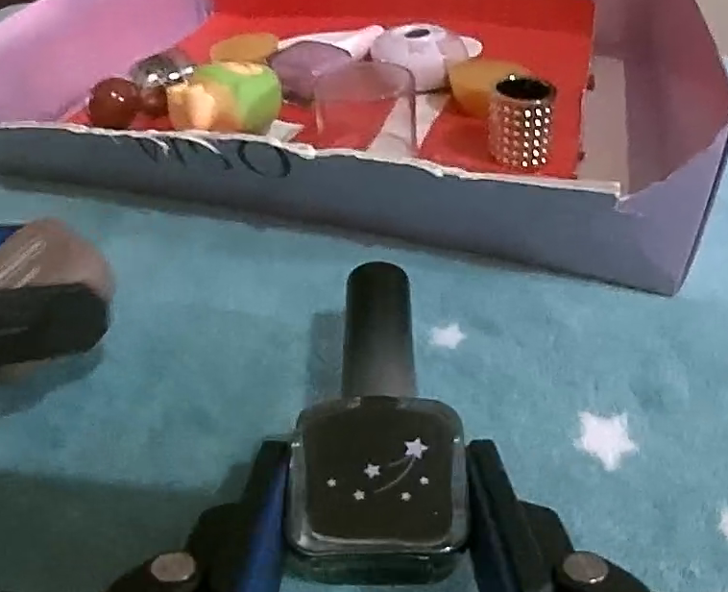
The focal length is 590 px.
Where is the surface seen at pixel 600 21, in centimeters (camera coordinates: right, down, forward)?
(14.0, -16.4, 30.4)

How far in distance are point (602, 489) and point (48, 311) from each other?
0.142 meters

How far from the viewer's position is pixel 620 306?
0.169 metres

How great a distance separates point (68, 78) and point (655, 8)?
0.333 m

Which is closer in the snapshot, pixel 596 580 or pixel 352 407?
pixel 596 580

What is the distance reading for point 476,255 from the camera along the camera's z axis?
0.188 meters

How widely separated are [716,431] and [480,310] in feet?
0.254

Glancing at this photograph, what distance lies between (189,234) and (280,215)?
3.4 cm

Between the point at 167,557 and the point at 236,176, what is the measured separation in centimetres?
13.9

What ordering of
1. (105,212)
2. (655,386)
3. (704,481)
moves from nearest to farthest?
(704,481) < (655,386) < (105,212)

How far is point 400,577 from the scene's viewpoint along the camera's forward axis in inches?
4.17

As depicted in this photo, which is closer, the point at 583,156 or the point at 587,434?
the point at 587,434

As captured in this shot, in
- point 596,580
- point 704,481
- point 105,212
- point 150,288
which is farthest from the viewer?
point 105,212

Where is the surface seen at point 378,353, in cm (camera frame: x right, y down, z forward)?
(0.3, 1.2, 12.5)

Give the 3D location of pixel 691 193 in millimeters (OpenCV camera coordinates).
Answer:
(89, -28, 141)

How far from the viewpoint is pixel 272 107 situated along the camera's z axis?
23.4 cm

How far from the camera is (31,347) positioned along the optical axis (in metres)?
0.127

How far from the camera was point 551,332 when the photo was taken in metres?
0.164

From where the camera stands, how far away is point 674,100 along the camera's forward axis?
21.4 centimetres

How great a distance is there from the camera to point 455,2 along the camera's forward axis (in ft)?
1.051

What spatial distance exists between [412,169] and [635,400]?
88 millimetres

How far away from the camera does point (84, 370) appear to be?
0.163m

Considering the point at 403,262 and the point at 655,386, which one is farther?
the point at 403,262
